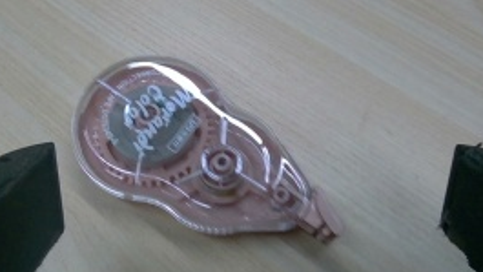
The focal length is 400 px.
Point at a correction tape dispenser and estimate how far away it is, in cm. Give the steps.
Pixel: (177, 152)
Opposite edges: (94, 82), (271, 231)
Apparent size = sqrt((271 - 94)^2 + (231 - 82)^2) = 231 px
Real size: about 7.9 cm
Depth = focal length * real size / apparent size = 400 * 7.9 / 231 = 13.7 cm
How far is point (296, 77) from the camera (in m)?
0.15
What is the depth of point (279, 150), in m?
0.14
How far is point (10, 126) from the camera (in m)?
0.14
